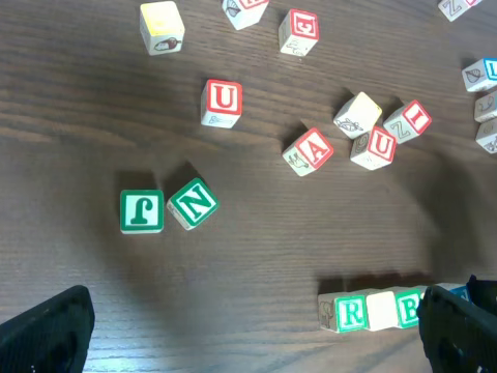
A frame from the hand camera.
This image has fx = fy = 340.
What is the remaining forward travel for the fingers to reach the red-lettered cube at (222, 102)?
0.218 m
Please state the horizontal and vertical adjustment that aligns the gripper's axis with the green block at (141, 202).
Left: 0.082 m and down: 0.048 m
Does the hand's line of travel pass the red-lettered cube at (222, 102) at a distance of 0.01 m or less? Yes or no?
No
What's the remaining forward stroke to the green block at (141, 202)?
0.147 m
